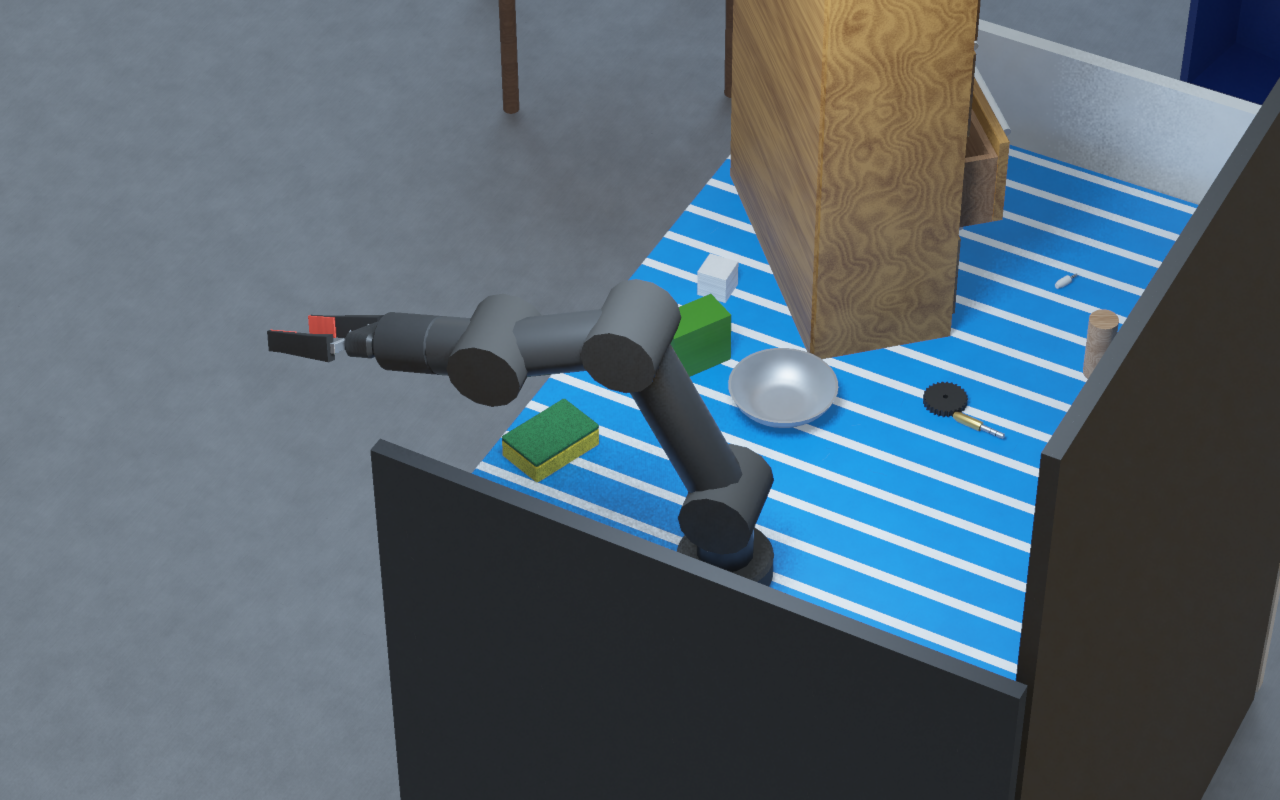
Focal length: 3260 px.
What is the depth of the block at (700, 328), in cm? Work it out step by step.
Actual span ≈ 8.4 cm
Opposite edges: (689, 302), (716, 365)
Span in the image = √((716 - 689)² + (365 - 302)²) = 69 px
Distance from the camera = focal length × actual span / span in the image = 3260 × 8.4 / 69 = 396.9 cm
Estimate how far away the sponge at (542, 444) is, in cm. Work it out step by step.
Actual span ≈ 10.3 cm
Opposite edges: (513, 463), (587, 416)
Span in the image = √((587 - 513)² + (463 - 416)²) = 88 px
Distance from the camera = focal length × actual span / span in the image = 3260 × 10.3 / 88 = 381.6 cm
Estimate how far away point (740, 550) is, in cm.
353.4
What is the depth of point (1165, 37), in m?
5.690
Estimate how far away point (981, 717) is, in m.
3.260
